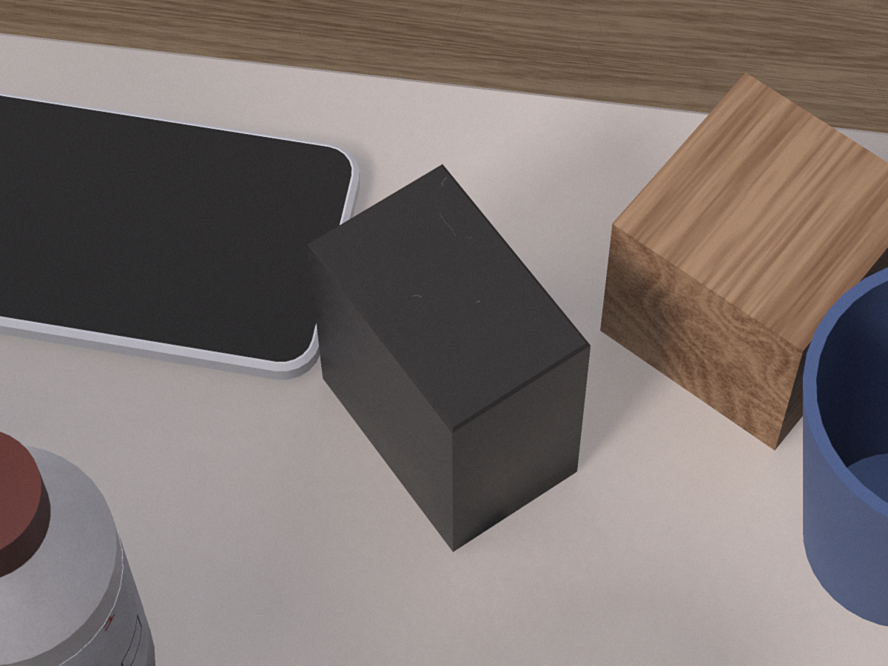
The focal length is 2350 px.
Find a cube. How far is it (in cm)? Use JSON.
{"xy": [746, 254], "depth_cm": 57.6}
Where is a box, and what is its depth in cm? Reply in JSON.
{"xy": [449, 355], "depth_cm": 54.5}
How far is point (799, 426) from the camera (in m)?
0.617
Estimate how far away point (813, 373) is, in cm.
53.1
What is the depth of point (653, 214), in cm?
58.1
